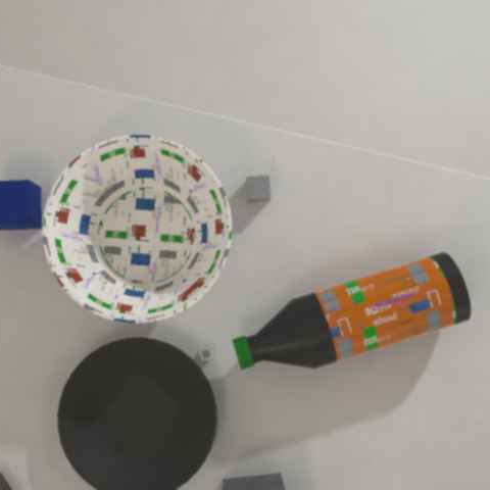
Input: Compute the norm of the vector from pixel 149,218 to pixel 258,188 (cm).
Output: 11.5
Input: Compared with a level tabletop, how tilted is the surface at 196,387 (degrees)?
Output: 33
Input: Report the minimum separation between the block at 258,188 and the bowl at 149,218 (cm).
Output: 4.0
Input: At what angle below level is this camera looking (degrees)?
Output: 85
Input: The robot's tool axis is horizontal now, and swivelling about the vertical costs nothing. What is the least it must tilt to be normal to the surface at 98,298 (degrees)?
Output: 27
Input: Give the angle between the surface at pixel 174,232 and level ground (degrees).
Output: 0
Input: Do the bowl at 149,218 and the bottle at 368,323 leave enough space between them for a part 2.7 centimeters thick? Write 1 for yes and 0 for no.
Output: 1
